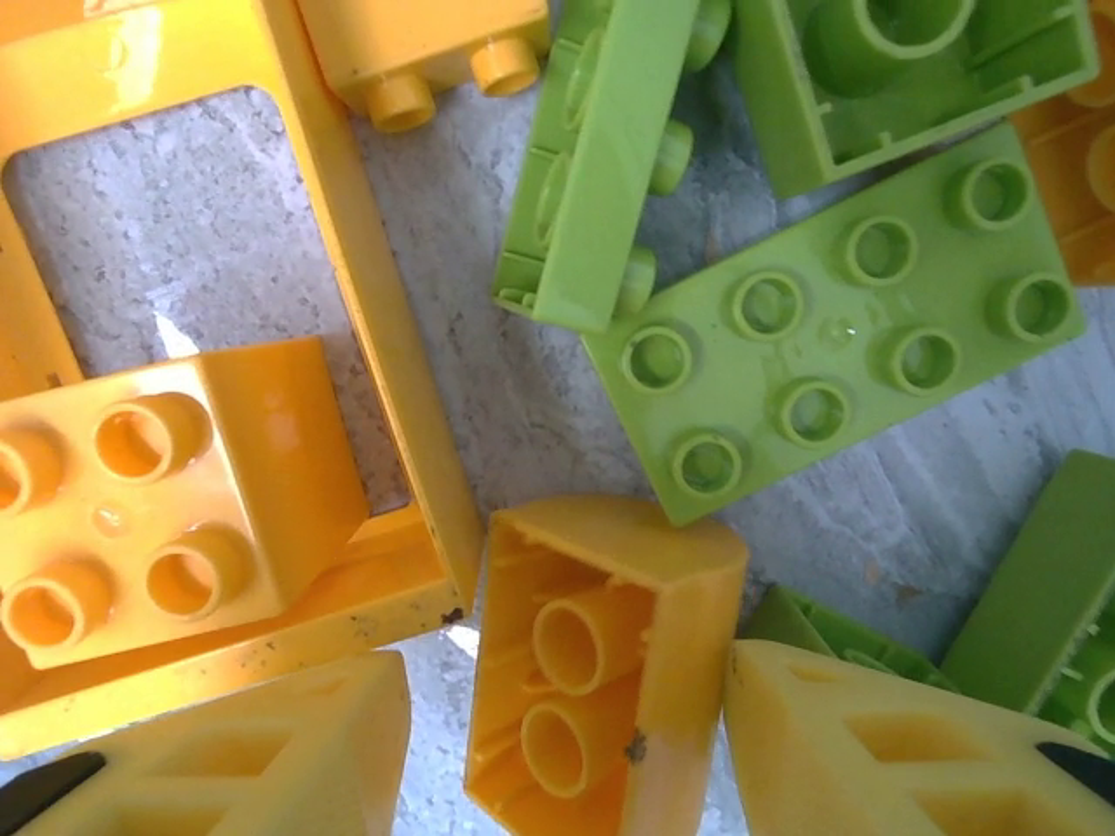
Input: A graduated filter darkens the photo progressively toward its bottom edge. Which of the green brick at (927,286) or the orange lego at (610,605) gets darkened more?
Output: the orange lego
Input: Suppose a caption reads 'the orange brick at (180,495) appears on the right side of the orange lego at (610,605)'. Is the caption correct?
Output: no
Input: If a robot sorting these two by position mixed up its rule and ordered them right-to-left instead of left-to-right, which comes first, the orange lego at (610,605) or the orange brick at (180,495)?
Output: the orange lego
